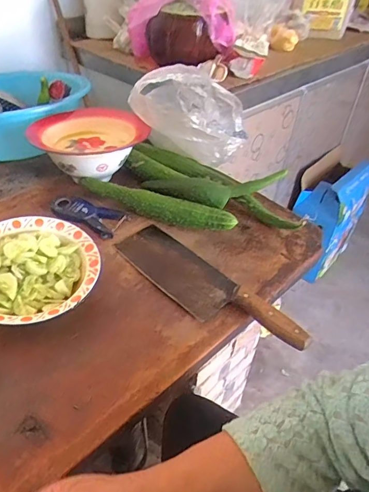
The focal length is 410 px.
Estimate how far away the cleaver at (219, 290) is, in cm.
63.0
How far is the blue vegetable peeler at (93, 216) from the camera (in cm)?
76.7
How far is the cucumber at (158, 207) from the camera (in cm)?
75.9
